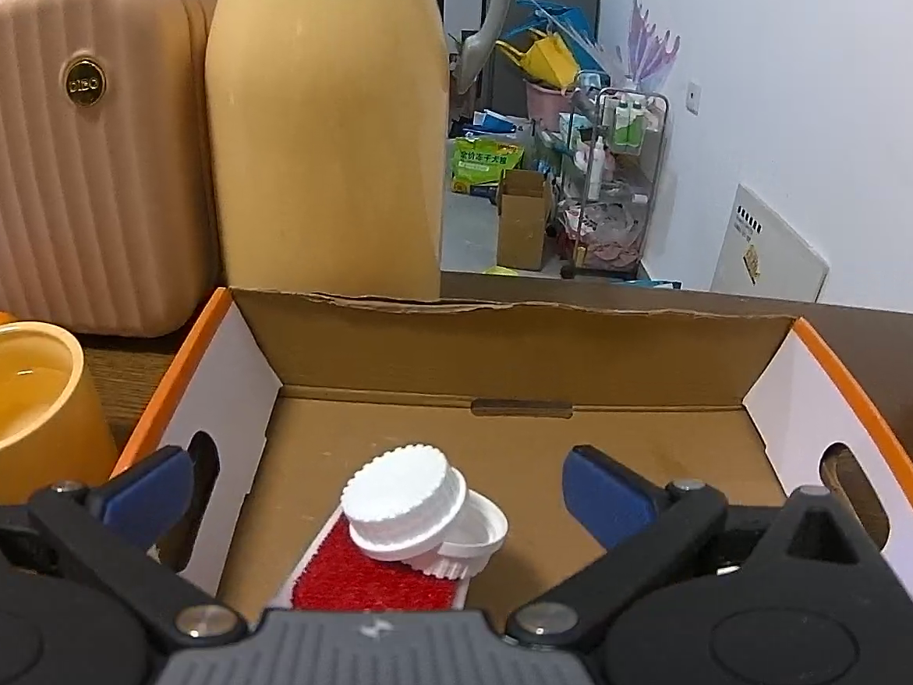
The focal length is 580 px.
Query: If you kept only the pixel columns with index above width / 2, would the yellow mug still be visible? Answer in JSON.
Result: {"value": "no"}
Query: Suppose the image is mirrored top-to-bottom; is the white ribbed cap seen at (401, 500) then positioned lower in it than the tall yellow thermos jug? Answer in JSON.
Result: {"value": "no"}
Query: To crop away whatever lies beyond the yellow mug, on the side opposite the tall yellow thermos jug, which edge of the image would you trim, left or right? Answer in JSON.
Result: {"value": "left"}
